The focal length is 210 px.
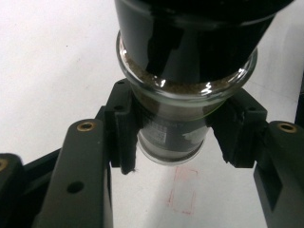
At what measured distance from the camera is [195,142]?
111mm

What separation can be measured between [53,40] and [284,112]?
0.33 metres

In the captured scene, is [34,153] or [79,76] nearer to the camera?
[34,153]

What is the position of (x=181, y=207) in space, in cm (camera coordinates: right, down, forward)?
(3.0, 9.3, 20.3)

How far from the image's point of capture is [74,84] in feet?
0.85

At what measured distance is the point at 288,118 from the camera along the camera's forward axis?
10.06 inches

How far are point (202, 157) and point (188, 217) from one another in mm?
64

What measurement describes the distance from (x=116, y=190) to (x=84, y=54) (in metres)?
0.18

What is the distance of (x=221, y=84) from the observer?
70mm

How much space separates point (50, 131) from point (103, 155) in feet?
0.63

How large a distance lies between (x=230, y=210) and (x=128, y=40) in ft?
0.67

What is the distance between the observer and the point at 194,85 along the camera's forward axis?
0.228 feet

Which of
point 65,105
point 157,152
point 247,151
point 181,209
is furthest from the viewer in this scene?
point 65,105

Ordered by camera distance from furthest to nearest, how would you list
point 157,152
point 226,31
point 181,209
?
point 181,209 > point 157,152 > point 226,31

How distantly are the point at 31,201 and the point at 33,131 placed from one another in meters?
0.19

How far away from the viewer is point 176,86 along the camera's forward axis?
70 millimetres

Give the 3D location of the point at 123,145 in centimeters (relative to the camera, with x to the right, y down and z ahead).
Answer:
(-1.2, 1.3, 8.6)

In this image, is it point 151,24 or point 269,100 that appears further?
point 269,100

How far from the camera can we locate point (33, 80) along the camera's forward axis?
0.26 metres

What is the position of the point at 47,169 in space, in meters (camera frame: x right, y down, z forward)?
(-0.037, 0.020, 0.075)

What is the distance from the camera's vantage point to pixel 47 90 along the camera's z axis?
253mm

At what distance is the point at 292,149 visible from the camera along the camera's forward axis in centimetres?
6.4
